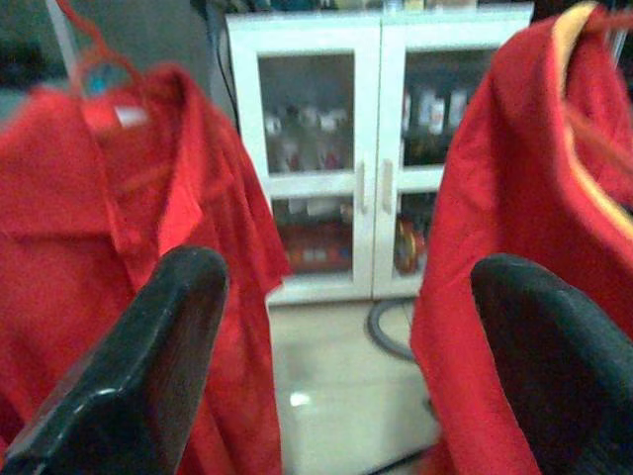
[request] I want to know how far the spot at x=352, y=177 is from the camera. Report lengths in cm.
[reply] 104.2
[request] Is the spot at x=206, y=171 nearer the camera than the spot at x=313, y=77, or is it the reverse?
[reply] spot at x=206, y=171
[request] Which is nearer to us in this shot, the spot at x=198, y=125 or the spot at x=406, y=88?
[reply] spot at x=198, y=125
[request] The spot at x=148, y=126: less than 80 cm from camera? Reply YES or NO.
[reply] YES
[request] What's the depth of the spot at x=159, y=218 in this frame in cm?
[reply] 34.7
[request] What's the straight distance from the spot at x=352, y=177 over to the spot at x=406, y=88 in cm?
[reply] 25.8
